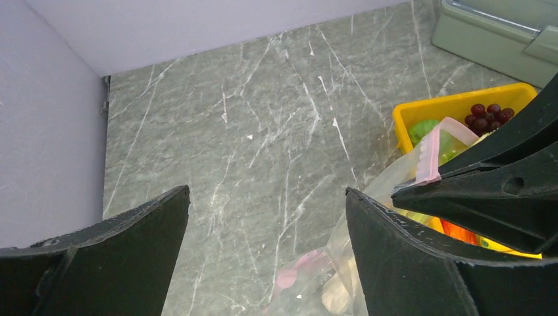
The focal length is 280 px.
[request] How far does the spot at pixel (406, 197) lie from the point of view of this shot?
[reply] ~0.186 metres
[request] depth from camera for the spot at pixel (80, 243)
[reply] ~0.075 metres
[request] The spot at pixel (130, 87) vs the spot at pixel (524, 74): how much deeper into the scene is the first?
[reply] ~0.140 metres
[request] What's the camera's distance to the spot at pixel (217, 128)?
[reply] ~0.613 metres
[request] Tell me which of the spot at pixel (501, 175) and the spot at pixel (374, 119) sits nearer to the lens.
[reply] the spot at pixel (501, 175)
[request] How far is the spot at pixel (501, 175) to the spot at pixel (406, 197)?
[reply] ~0.059 metres
